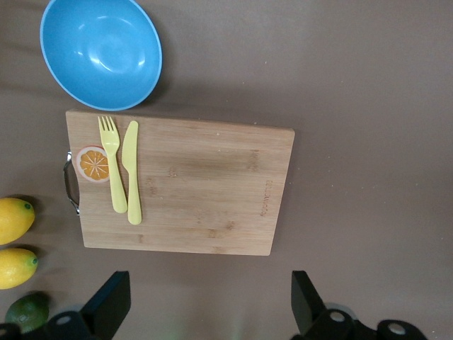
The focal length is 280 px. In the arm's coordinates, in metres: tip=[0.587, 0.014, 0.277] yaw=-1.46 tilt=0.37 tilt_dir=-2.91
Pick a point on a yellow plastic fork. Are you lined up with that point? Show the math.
Yellow plastic fork: pixel (107, 127)
Spot straight below the gripper: (212, 136)
Gap right in the picture ≈ -0.147 m
Gap up in the picture ≈ 0.019 m
Picture right, in the arm's axes = (cos(yaw), sin(yaw)) = (cos(-1.46), sin(-1.46)) = (0.111, -0.994)
Picture up, in the arm's axes = (-sin(yaw), cos(yaw)) = (0.994, 0.111)
Move = gap right · picture right + gap up · picture up = -0.147 · (0.111, -0.994) + 0.019 · (0.994, 0.111) = (0.003, 0.148) m
New position = tip + move = (0.587, 0.014) + (0.003, 0.148) = (0.590, 0.162) m
Distance to move = √(0.003² + 0.148²) = 0.148 m
Lined up (within 0.02 m)? 0.148 ≥ 0.02, so no
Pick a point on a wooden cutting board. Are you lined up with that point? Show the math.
Wooden cutting board: pixel (213, 176)
Spot straight below the gripper: (212, 136)
Gap right in the picture ≈ -0.001 m
Gap up in the picture ≈ -0.064 m
Picture right, in the arm's axes = (cos(yaw), sin(yaw)) = (cos(-1.46), sin(-1.46)) = (0.111, -0.994)
Picture up, in the arm's axes = (-sin(yaw), cos(yaw)) = (0.994, 0.111)
Move = gap right · picture right + gap up · picture up = -0.001 · (0.111, -0.994) + (-0.064) · (0.994, 0.111) = (-0.064, -0.006) m
New position = tip + move = (0.587, 0.014) + (-0.064, -0.006) = (0.523, 0.008) m
Distance to move = √((-0.064)² + (-0.006)²) = 0.064 m
Lined up (within 0.02 m)? 0.064 ≥ 0.02, so no
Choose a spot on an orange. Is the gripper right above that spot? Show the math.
Orange: pixel (92, 166)
Spot straight below the gripper: (212, 136)
Gap right in the picture ≈ -0.180 m
Gap up in the picture ≈ -0.037 m
Picture right, in the arm's axes = (cos(yaw), sin(yaw)) = (cos(-1.46), sin(-1.46)) = (0.111, -0.994)
Picture up, in the arm's axes = (-sin(yaw), cos(yaw)) = (0.994, 0.111)
Move = gap right · picture right + gap up · picture up = -0.180 · (0.111, -0.994) + (-0.037) · (0.994, 0.111) = (-0.057, 0.175) m
New position = tip + move = (0.587, 0.014) + (-0.057, 0.175) = (0.530, 0.189) m
Distance to move = √((-0.057)² + 0.175²) = 0.184 m
Lined up (within 0.02 m)? 0.184 ≥ 0.02, so no
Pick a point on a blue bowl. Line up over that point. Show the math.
Blue bowl: pixel (101, 44)
Spot straight below the gripper: (212, 136)
Gap right in the picture ≈ -0.135 m
Gap up in the picture ≈ 0.127 m
Picture right, in the arm's axes = (cos(yaw), sin(yaw)) = (cos(-1.46), sin(-1.46)) = (0.111, -0.994)
Picture up, in the arm's axes = (-sin(yaw), cos(yaw)) = (0.994, 0.111)
Move = gap right · picture right + gap up · picture up = -0.135 · (0.111, -0.994) + 0.127 · (0.994, 0.111) = (0.111, 0.148) m
New position = tip + move = (0.587, 0.014) + (0.111, 0.148) = (0.698, 0.162) m
Distance to move = √(0.111² + 0.148²) = 0.185 m
Already lined up (within 0.02 m)? 0.185 ≥ 0.02, so no
